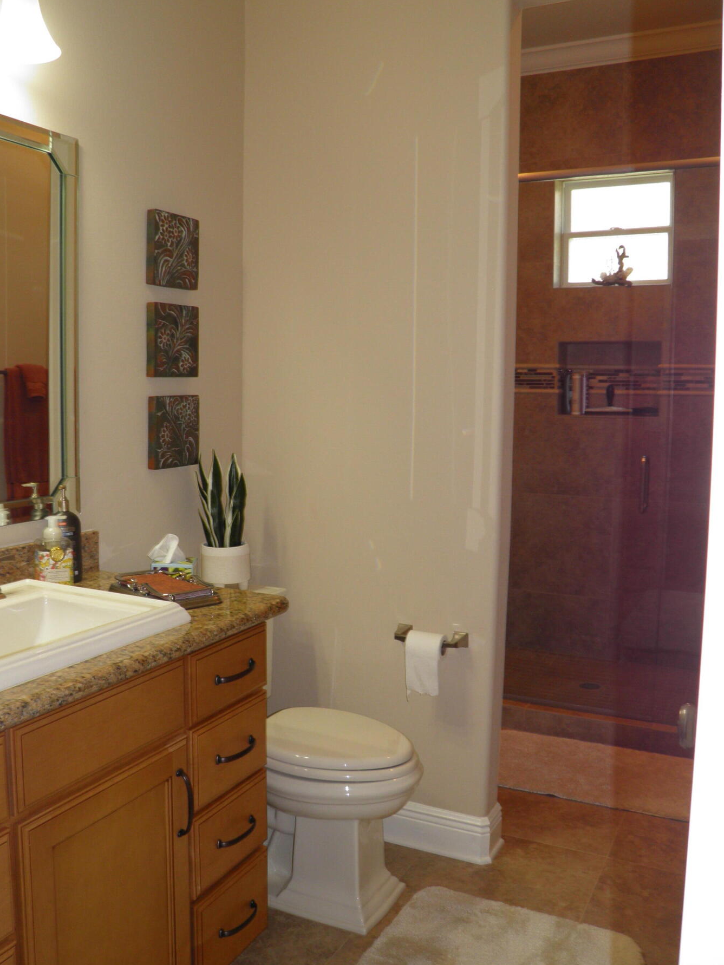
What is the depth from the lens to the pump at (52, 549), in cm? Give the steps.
Opposite edges: (54, 515), (54, 583)
Real size across the view ≈ 15.6 cm
Size in the image = 583 − 515 = 68 px
Focal length ≈ 880 px
Depth = focal length × real size / size in the image = 880 × 15.6 / 68 = 201.9 cm
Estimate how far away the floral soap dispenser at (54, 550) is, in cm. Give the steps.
Opposite edges: (52, 515), (54, 583)
Real size across the view ≈ 15.7 cm
Size in the image = √((54 − 52)² + (583 − 515)²) = 68 px
Depth = focal length × real size / size in the image = 880 × 15.7 / 68 = 203.2 cm
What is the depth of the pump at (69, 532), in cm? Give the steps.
Opposite edges: (58, 486), (82, 576)
Real size across the view ≈ 22.7 cm
Size in the image = √((82 − 58)² + (576 − 486)²) = 93 px
Depth = focal length × real size / size in the image = 880 × 22.7 / 93 = 214.8 cm
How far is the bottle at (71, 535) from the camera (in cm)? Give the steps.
Opposite edges: (59, 485), (83, 574)
Real size across the view ≈ 22.2 cm
Size in the image = √((83 − 59)² + (574 − 485)²) = 92 px
Depth = focal length × real size / size in the image = 880 × 22.2 / 92 = 212.3 cm
